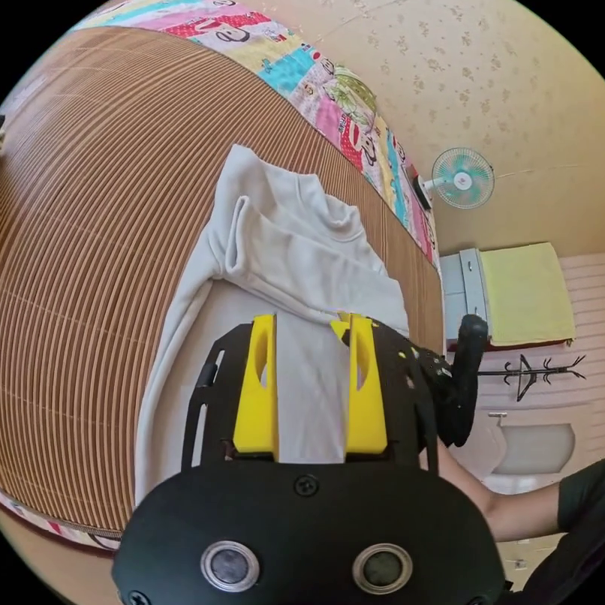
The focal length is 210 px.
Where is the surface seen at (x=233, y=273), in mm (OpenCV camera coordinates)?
(-75, -32, 225)

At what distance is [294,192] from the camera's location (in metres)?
0.312

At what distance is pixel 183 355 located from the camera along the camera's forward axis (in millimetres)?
190

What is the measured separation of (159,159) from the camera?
18.5 centimetres

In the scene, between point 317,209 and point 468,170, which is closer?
point 317,209

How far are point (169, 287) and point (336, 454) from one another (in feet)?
1.146

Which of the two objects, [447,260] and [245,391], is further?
[447,260]

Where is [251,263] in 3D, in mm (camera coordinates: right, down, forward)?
(-60, -46, 244)

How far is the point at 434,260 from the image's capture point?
907 millimetres

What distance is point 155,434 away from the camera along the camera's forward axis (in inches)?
5.96

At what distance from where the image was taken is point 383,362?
0.283 feet

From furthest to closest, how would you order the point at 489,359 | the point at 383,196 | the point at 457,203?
1. the point at 489,359
2. the point at 457,203
3. the point at 383,196

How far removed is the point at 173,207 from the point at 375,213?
50.0 cm

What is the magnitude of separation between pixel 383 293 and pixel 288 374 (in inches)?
10.23

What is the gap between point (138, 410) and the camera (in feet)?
0.491

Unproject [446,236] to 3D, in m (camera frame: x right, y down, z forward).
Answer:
(1.226, -0.598, 1.516)

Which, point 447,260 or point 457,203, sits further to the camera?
point 447,260

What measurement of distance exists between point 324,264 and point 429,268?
0.714 metres

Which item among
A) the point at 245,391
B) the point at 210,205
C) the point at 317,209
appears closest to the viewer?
the point at 245,391

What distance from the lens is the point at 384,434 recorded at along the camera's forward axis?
0.191 feet

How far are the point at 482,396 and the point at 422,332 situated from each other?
5.391 ft

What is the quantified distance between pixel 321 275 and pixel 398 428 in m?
0.276

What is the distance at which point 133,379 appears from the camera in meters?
0.154
